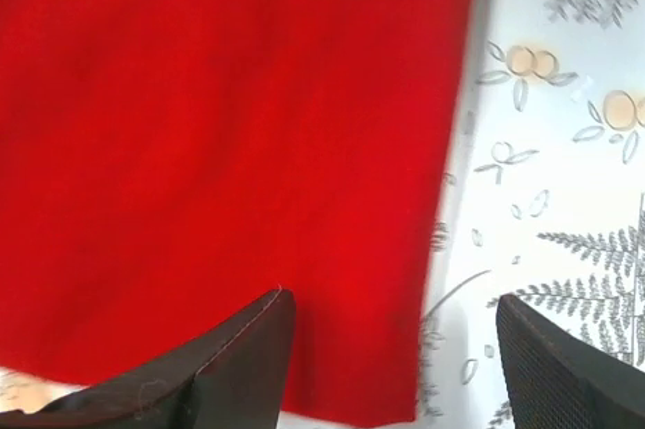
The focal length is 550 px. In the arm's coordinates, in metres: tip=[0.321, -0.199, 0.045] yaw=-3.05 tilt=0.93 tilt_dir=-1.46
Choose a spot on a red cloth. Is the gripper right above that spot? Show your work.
Red cloth: pixel (211, 87)
Where the gripper would land: (393, 299)
Error right in the picture ≈ -0.060 m
Error up in the picture ≈ 0.068 m
Picture right, in the arm's axes = (cos(yaw), sin(yaw)) = (cos(-3.05), sin(-3.05)) = (-0.996, -0.091)
Picture up, in the arm's axes = (-sin(yaw), cos(yaw)) = (0.091, -0.996)
Move = error right × picture right + error up × picture up = -0.060 × (-0.996, -0.091) + 0.068 × (0.091, -0.996) = (0.066, -0.062) m
New position = tip + move = (0.321, -0.199) + (0.066, -0.062) = (0.387, -0.261) m
Distance to move = √(0.066² + (-0.062)²) = 0.091 m
Lined up (within 0.02 m)? 0.091 ≥ 0.02, so no
